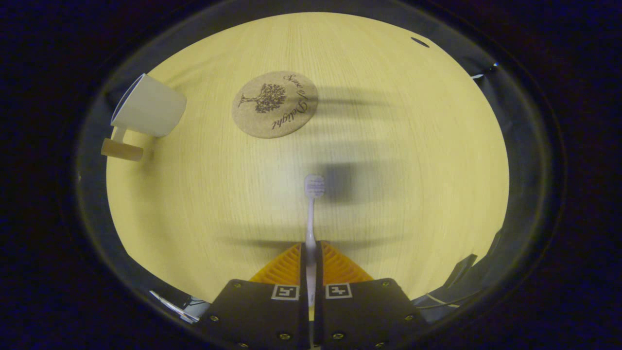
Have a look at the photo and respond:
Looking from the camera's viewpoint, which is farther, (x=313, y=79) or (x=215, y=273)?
(x=215, y=273)

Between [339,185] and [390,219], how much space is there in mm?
64

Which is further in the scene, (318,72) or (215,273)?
(215,273)

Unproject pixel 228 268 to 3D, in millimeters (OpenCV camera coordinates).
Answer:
(-90, 101, 146)

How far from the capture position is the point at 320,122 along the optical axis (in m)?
0.130

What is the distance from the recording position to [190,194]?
0.458 feet

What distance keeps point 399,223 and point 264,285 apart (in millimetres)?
133

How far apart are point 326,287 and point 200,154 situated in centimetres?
17.0

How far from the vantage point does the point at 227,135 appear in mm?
134

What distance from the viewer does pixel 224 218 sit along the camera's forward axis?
0.140 m

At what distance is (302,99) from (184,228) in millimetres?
204

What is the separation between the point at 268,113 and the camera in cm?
12.9

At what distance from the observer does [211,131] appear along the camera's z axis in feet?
0.438

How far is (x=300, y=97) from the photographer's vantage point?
0.415 ft

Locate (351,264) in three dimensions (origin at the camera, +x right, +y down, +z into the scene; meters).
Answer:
(0.031, 0.059, 0.099)

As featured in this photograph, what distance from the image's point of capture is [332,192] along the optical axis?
0.135 m

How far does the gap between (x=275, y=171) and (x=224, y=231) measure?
0.285 ft

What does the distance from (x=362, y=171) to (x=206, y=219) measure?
16.4cm

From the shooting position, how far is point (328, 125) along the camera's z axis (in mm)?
130

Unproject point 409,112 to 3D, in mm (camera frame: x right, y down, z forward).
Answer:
(109, -94, 124)
